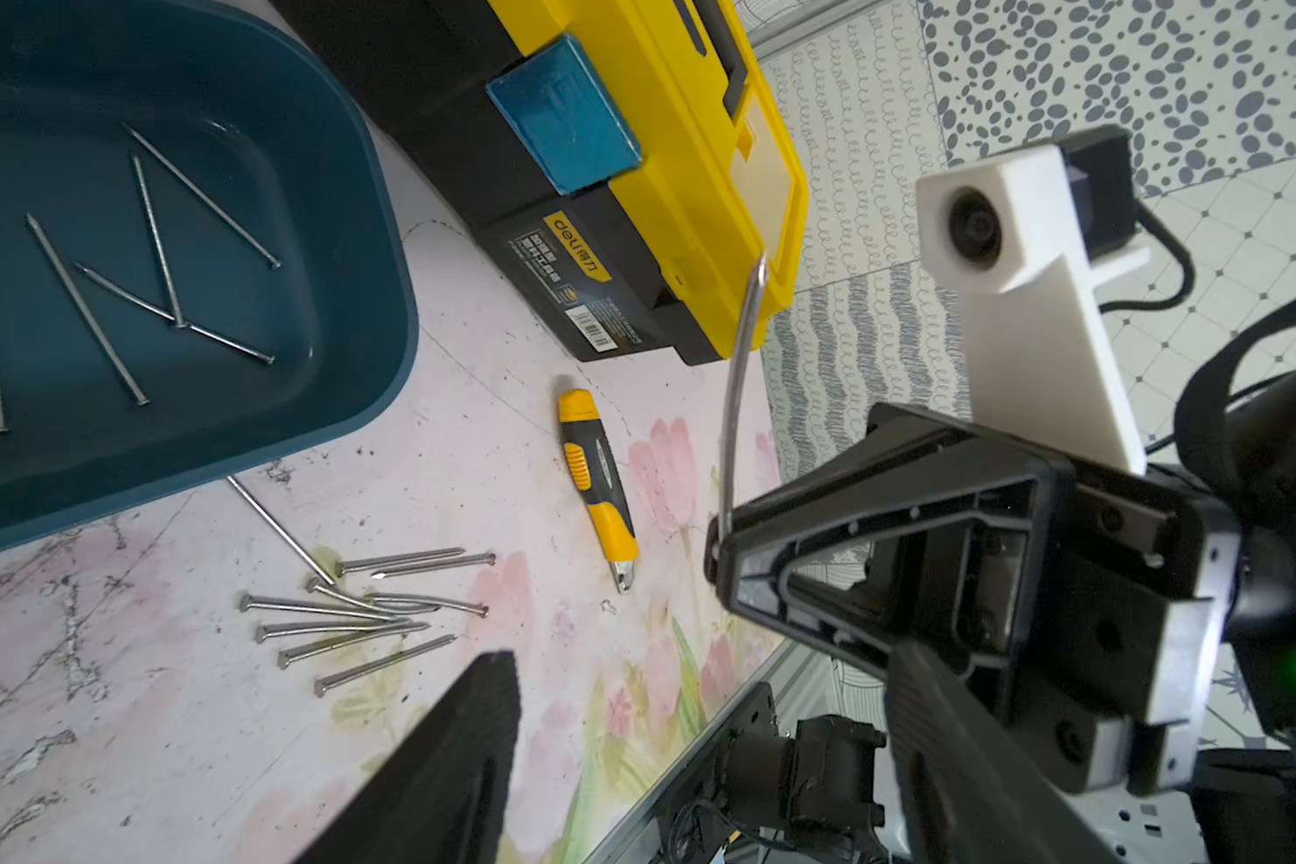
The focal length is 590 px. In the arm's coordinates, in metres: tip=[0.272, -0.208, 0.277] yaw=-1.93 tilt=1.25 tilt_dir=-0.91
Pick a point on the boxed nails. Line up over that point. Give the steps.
Boxed nails: at (83, 293)
Going straight down, the gripper lands at: (117, 678)
Offset right in the picture ≈ -0.056 m
Offset up in the picture ≈ 0.124 m
Picture right, in the arm's axes = (cos(yaw), sin(yaw)) = (cos(-1.93), sin(-1.93)) = (-0.352, -0.936)
Picture up, in the arm's axes = (-sin(yaw), cos(yaw)) = (0.936, -0.352)
Move = offset right * picture right + offset up * picture up = -0.056 * (-0.352, -0.936) + 0.124 * (0.936, -0.352) = (0.136, 0.009) m
Goal = tip + move = (0.272, -0.208) + (0.136, 0.009) = (0.408, -0.199) m
Distance to move = sqrt(0.136^2 + 0.009^2) = 0.136 m
Lined up already (within 0.02 m)? 0.136 >= 0.02, so no
